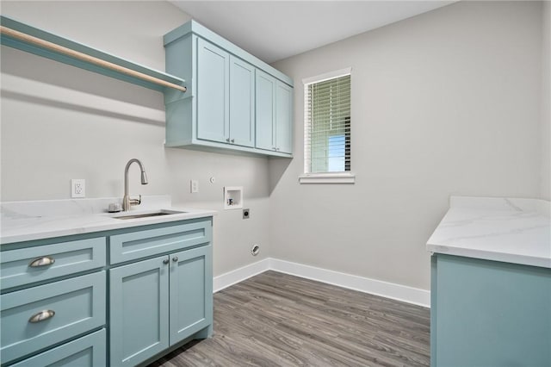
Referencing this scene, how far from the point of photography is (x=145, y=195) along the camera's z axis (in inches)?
83.3

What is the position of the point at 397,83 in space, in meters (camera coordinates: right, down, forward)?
(1.15, -0.94, 2.56)

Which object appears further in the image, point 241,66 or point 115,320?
point 241,66

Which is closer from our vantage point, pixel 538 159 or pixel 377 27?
pixel 538 159

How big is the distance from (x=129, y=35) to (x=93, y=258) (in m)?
1.67

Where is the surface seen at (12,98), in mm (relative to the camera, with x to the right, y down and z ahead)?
(-1464, -472, 1508)

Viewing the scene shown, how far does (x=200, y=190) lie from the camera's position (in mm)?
2582

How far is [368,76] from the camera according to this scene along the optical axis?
2.71 m

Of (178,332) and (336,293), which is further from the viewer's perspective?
(336,293)

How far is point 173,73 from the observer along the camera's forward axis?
2.23 metres

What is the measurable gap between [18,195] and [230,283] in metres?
1.94

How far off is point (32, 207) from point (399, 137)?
281cm

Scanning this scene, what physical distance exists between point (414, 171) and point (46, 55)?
112 inches

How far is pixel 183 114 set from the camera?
2154 mm

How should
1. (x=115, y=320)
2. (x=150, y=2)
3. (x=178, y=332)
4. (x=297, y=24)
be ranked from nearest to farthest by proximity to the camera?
(x=115, y=320)
(x=178, y=332)
(x=150, y=2)
(x=297, y=24)

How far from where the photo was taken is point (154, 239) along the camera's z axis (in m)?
1.60

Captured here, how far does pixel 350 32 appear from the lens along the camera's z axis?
2.73 meters

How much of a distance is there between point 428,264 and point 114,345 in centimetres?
241

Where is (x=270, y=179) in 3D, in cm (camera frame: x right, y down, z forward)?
(-6, -5, 346)

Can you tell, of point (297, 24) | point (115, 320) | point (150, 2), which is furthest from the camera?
point (297, 24)

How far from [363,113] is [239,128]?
1264mm

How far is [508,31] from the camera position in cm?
207

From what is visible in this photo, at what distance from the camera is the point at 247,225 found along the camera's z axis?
314cm
